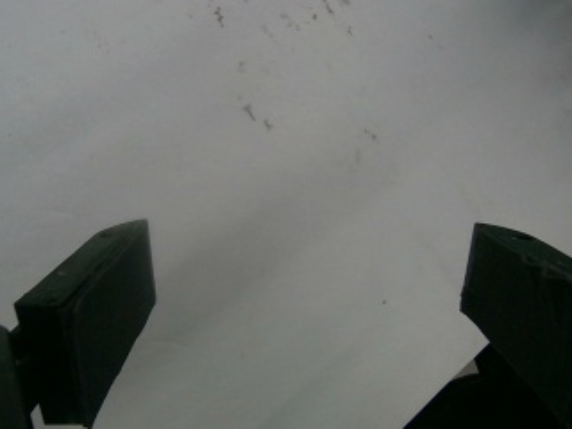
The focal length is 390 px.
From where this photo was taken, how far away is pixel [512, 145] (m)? 0.214 m
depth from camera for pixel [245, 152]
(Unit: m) 0.170 m
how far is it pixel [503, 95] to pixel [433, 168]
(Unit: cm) 6.2 cm
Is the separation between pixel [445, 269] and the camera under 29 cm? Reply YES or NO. YES
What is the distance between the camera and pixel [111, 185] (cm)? 15.3 cm
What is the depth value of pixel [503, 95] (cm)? 21.4 cm
